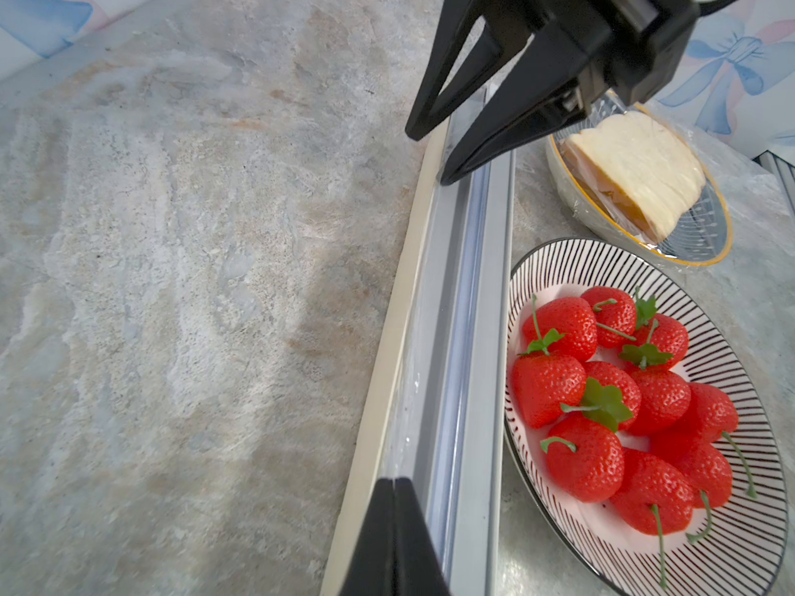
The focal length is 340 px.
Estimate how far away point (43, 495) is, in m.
0.136
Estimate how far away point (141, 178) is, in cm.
20.3
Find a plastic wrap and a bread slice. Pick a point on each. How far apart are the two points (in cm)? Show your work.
Plastic wrap: at (698, 242), depth ≈ 30.1 cm
Bread slice: at (627, 159), depth ≈ 30.4 cm
Gap in the image plane ≈ 9.4 cm
Depth gap = 30.4 - 30.1 = 0.3 cm
Distance = √(gap in the image plane² + depth gap²) = √(9.4² + 0.3²) = 9.4 cm
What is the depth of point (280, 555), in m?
0.150
